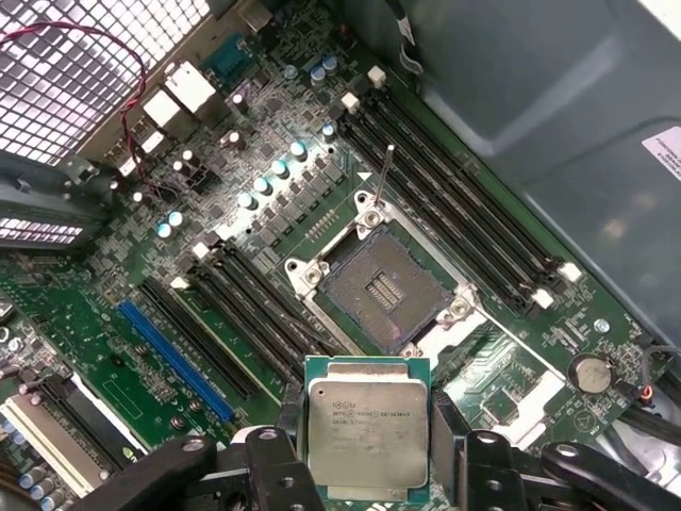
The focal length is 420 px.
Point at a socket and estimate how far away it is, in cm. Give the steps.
Pixel: (385, 291)
Edges: (352, 320), (412, 255)
Size in pixels = √((412 − 352)² + (320 − 255)²) = 88 px
True size ≈ 5.0 cm
Depth = focal length × true size ÷ size in pixels = 420 × 5.0 ÷ 88 = 23.9 cm
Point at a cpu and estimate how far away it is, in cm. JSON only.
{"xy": [367, 431], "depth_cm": 15.2}
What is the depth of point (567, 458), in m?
0.098
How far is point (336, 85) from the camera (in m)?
0.246
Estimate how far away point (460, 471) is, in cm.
10.2
